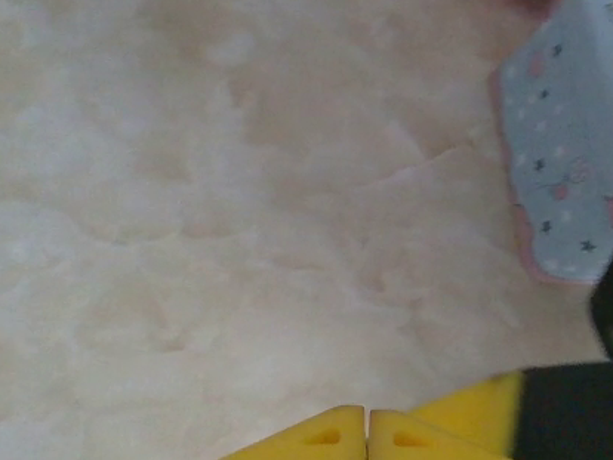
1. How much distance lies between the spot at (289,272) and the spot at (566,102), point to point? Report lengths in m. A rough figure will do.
0.15 metres
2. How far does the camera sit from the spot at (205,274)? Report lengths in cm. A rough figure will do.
23 centimetres
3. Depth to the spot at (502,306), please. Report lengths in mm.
264 millimetres
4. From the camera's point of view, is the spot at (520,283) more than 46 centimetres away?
no
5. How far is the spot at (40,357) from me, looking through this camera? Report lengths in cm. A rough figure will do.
20 centimetres
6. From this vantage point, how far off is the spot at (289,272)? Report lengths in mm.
238 millimetres
